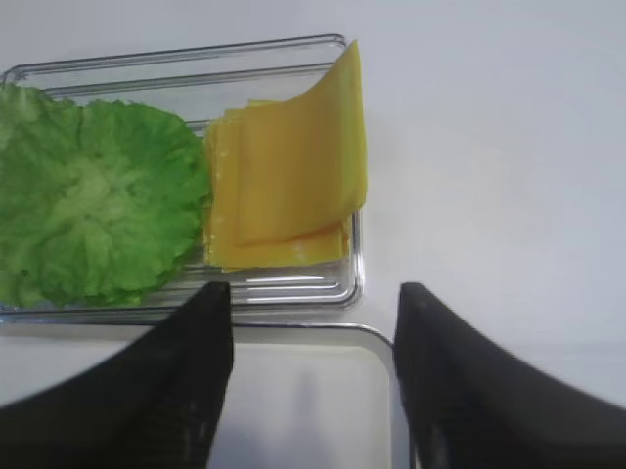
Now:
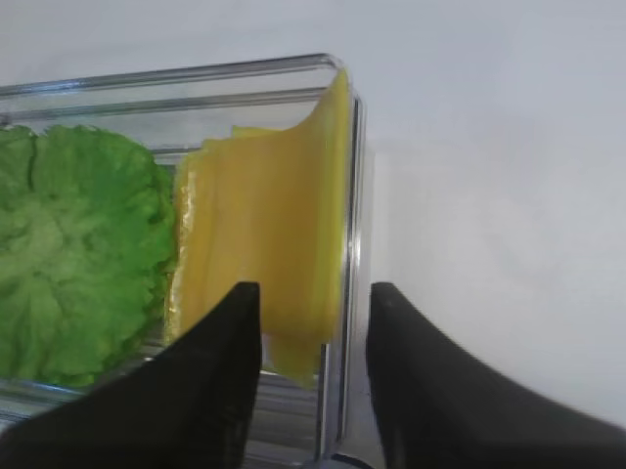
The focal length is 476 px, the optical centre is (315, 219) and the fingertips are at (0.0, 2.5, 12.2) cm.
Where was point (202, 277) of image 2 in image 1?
[237, 209]
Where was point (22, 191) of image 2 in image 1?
[73, 150]
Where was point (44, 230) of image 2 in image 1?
[93, 181]
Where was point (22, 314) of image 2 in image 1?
[78, 247]
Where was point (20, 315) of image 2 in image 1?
[76, 248]
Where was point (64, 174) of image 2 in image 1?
[107, 137]
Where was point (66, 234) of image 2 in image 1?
[111, 185]
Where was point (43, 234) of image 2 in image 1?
[92, 184]
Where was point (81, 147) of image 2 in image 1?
[122, 115]
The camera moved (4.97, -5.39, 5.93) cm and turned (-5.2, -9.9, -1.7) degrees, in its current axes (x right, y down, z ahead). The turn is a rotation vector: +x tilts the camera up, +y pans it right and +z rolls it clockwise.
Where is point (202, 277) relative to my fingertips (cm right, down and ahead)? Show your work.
Same point in image 1: (237, 209)
Lens distortion: small
Without the rotation = (237, 209) rotated by (5.2, 9.9, 1.7) degrees = (321, 165)
Disparity in x = 321 - 202 = 119 px
Pixels from centre = 321 - 315 = 6 px
Depth = (focal length * move right - pixels from centre * move ahead) / disparity = (476 * 4.97 - 6 * 5.93) / 119 = (2365.72 - 35.58) / 119 = 2330.14 / 119 = 19.6 cm
Right of the camera = (x - centre x) * depth / focal length = (202 - 315) * 19.6 / 476 = -4.7 cm
Down from the camera = (y - centre y) * depth / focal length = (277 - 219) * 19.6 / 476 = 2.4 cm
From the fingertips = (right, down, depth) - fingertips = (-4.7, 2.4, 19.6) - (0.0, 2.5, 12.2) = (-4.7, -0.1, 7.4) cm
Would closing now pinch that exact spot? no
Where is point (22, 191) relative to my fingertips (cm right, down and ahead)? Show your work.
Same point in image 1: (73, 150)
Lens distortion: small
Without the rotation = (73, 150) rotated by (5.2, 9.9, 1.7) degrees = (168, 106)
Disparity in x = 168 - 22 = 146 px
Pixels from centre = 168 - 315 = -147 px
Depth = (focal length * move right - pixels from centre * move ahead) / disparity = (476 * 4.97 - (-147) * 5.93) / 146 = (2365.72 - (-871.71)) / 146 = 3237.43 / 146 = 22.2 cm
Right of the camera ≈ -13.5 cm
Down from the camera ≈ -1.3 cm
From the fingertips = (right, down, depth) - fingertips = (-13.5, -1.3, 22.2) - (0.0, 2.5, 12.2) = (-13.5, -3.8, 10.0) cm
Would closing now pinch that exact spot? no
